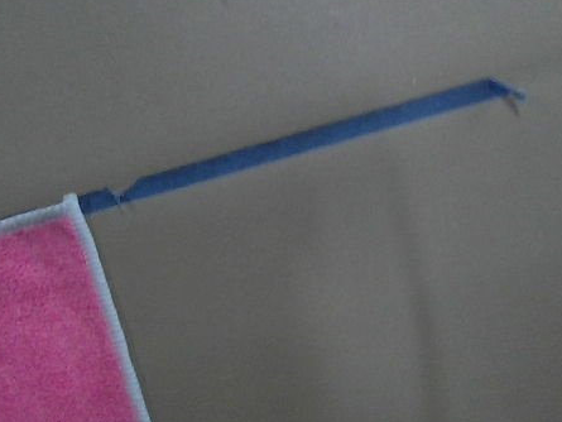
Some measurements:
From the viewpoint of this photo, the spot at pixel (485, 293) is 27 centimetres away.
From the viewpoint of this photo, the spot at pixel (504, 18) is 27 centimetres away.
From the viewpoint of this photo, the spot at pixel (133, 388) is 27 centimetres away.
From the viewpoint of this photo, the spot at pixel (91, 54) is 28 centimetres away.
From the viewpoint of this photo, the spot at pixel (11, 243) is 27 centimetres away.
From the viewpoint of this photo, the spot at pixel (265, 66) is 27 centimetres away.
